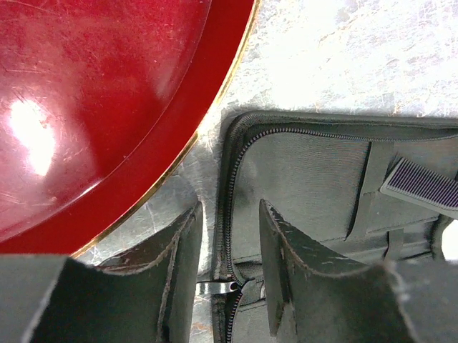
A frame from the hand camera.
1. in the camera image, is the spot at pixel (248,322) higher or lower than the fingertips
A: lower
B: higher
A
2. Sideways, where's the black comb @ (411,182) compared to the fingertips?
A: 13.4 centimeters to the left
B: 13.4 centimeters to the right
B
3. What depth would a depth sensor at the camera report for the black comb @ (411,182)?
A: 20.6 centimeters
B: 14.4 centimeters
A
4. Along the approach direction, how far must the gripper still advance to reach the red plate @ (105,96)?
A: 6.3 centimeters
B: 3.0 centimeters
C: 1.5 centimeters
C
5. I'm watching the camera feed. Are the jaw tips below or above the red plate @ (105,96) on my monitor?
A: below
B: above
A
